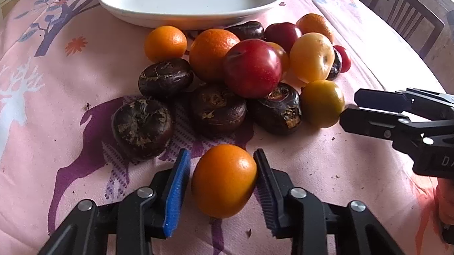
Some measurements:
Question: To drag the white oval plate @ (191, 18) across to the red plum, does it go up or down in the image?
Answer: down

Question: Is the measured width of the red plum above 20 millimeters?
Answer: yep

